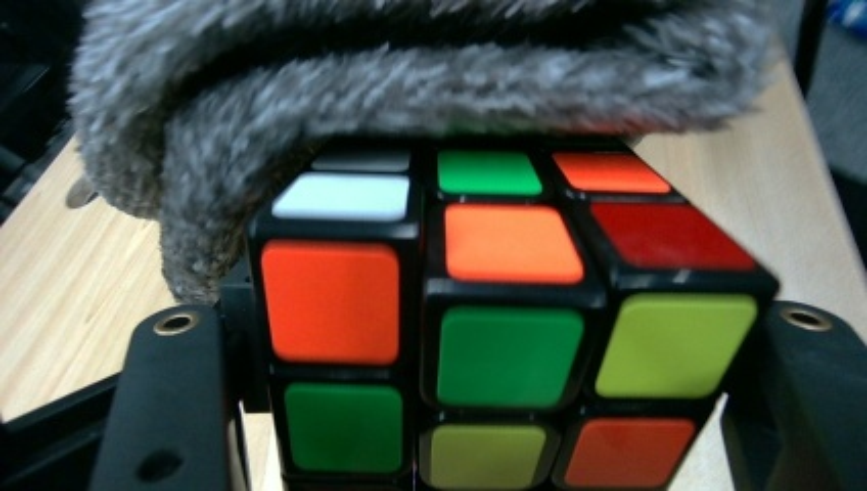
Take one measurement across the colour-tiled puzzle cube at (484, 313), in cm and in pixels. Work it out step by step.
Physical size ≈ 6.6 cm
Endpoints: (263, 315), (761, 312)
Size in the image = √((761 − 263)² + (315 − 312)²) = 498 px
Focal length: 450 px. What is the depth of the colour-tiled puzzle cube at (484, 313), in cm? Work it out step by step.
Distance = focal length × physical size / size in the image = 450 × 6.6 / 498 = 6.0 cm
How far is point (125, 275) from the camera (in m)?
0.308
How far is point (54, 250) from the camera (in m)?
0.350
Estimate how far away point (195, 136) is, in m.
0.087
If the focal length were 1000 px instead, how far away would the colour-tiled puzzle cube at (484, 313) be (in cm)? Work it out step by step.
Distance = focal length × physical size / size in the image = 1000 × 6.6 / 498 = 13.3 cm
